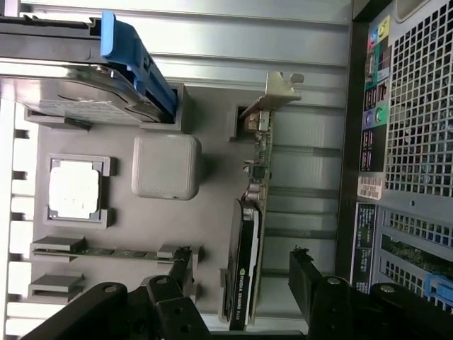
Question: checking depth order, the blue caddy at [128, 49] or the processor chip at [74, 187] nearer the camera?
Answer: The blue caddy

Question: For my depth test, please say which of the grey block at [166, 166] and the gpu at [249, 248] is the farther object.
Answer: The gpu

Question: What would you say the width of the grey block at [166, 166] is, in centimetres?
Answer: 3.0 cm

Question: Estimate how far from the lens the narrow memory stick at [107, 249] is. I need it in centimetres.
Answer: 25.4 cm

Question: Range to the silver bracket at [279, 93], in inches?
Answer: 5.5 in

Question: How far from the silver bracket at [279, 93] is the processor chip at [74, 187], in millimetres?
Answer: 198 mm

